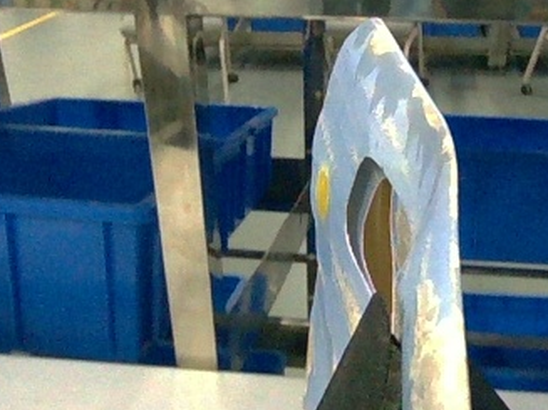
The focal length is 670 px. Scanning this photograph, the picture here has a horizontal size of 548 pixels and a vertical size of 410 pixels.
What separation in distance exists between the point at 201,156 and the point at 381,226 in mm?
408

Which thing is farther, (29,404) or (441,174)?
(29,404)

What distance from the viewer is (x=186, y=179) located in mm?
523

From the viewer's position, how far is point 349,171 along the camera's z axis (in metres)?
0.129

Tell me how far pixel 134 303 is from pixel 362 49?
58.1cm

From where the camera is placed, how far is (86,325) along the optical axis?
693 millimetres

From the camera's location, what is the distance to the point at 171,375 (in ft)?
1.952

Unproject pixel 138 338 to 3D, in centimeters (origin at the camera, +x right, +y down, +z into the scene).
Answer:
(-13.1, 13.0, 68.7)

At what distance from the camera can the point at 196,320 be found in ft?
1.910

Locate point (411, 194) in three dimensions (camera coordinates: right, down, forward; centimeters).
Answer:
(1.9, -0.1, 9.3)

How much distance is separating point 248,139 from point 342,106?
95.1 centimetres

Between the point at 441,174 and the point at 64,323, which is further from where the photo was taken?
the point at 64,323

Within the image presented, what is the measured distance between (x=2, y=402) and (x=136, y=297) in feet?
0.475

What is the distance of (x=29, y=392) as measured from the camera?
59.3cm

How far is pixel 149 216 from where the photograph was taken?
2.092 ft

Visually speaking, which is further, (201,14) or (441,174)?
(201,14)

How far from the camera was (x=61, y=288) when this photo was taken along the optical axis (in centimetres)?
68.5
